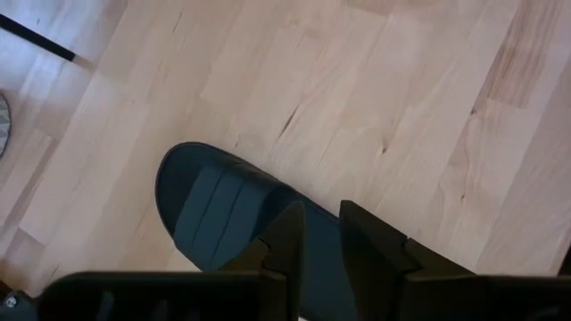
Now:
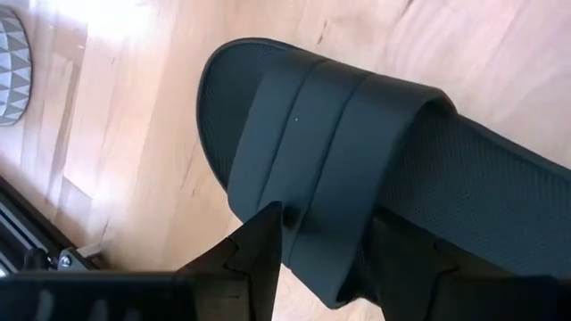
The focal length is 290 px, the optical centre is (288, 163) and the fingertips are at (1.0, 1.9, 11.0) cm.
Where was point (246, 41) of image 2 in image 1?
[192, 144]
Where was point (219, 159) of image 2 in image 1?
[166, 216]
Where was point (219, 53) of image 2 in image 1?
[174, 147]
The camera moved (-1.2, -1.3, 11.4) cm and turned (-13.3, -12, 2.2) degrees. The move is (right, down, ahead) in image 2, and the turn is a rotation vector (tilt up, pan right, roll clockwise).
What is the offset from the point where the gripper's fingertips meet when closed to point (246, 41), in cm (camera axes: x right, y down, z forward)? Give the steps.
Same point in image 1: (192, 144)
Lens distortion: small
Corrected for the turn = (192, 144) rotated by (13.3, 12, -2.2) degrees = (252, 79)
Parallax in y = 79 - 41 = 38 px
Pixels from centre = 79 - 163 = -84 px
Depth = (focal length · move down - pixels from centre · move ahead) / parallax = (290 · (-1.3) - (-84) · 11.4) / 38 = (-377 - (-957.6)) / 38 = 580.6 / 38 = 15.3 cm
Right of the camera = (x - centre x) · depth / focal length = (246 - 288) · 15.3 / 290 = -2.2 cm
Down from the camera = (y - centre y) · depth / focal length = (41 - 163) · 15.3 / 290 = -6.4 cm
From the fingertips = (right, down, depth) - fingertips = (-2.2, -6.4, 15.3) - (1.0, 1.9, 11.0) = (-3.2, -8.3, 4.3) cm
Is that point where the fingertips would close? no
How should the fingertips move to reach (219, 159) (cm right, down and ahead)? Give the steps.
Same point in image 1: (166, 216)
Lens distortion: small, but the point shifts too little to triangulate reliably
Depth ≈ 16.5 cm
Right of the camera = (x - centre x) · depth / focal length = (219 - 288) · 16.5 / 290 = -3.9 cm
Down from the camera = (y - centre y) · depth / focal length = (159 - 163) · 16.5 / 290 = -0.2 cm
From the fingertips = (right, down, depth) - fingertips = (-3.9, -0.2, 16.5) - (1.0, 1.9, 11.0) = (-4.9, -2.1, 5.5) cm
Is that point where the fingertips would close? no
